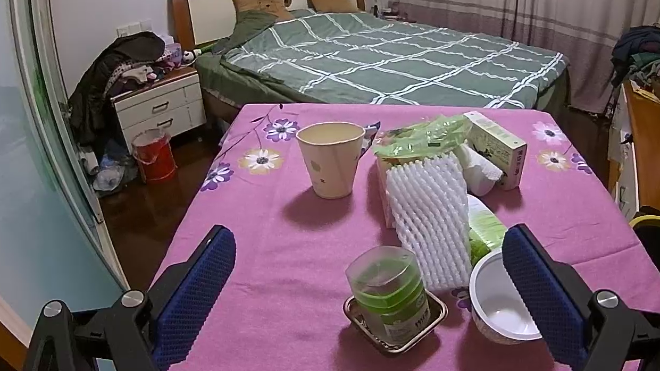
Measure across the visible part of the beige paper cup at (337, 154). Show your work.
Real size ≈ 10.1 cm
Opposite edges: (337, 121), (337, 199)
Apparent size = 199 - 121 = 78 px
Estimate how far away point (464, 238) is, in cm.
28.5
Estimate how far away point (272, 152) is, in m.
0.515
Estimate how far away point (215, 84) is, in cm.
177.3
